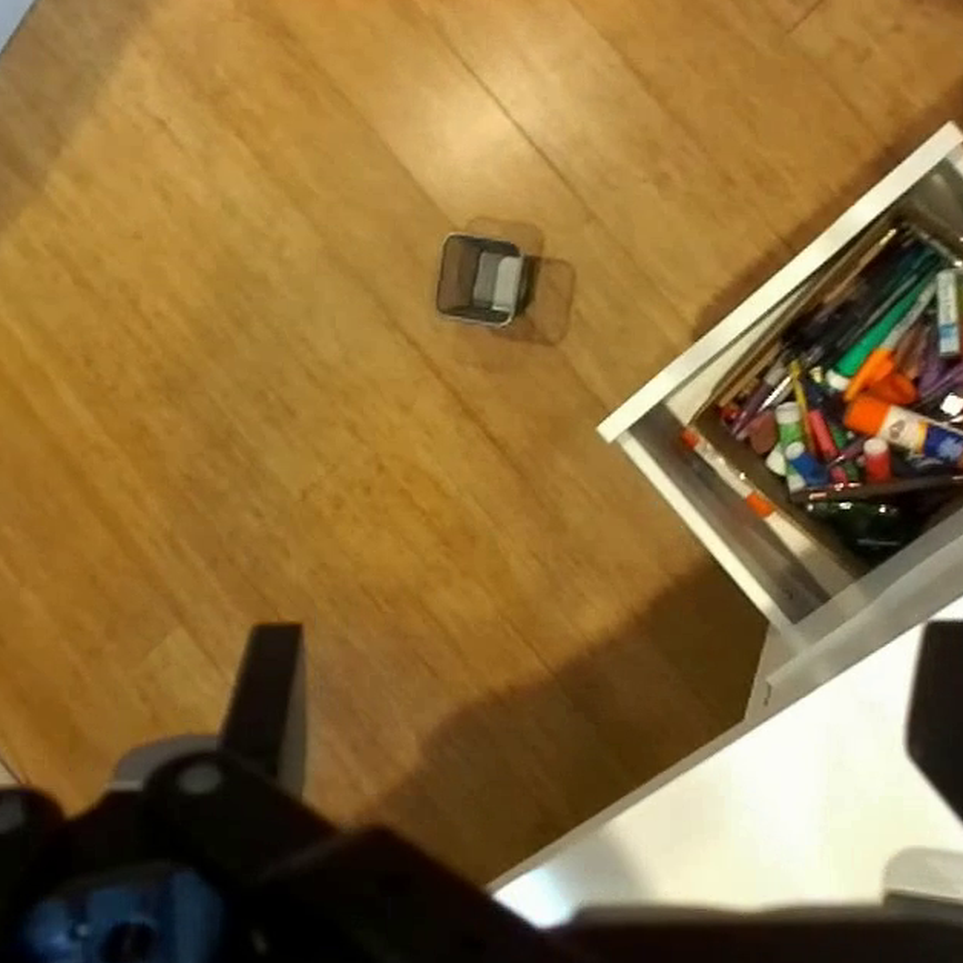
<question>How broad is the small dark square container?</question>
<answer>Around 111 mm, I'd say.</answer>
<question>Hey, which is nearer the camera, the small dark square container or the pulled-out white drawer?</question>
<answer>The pulled-out white drawer is closer to the camera.</answer>
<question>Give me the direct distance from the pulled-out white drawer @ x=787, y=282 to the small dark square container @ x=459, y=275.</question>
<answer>roughly 580 mm</answer>
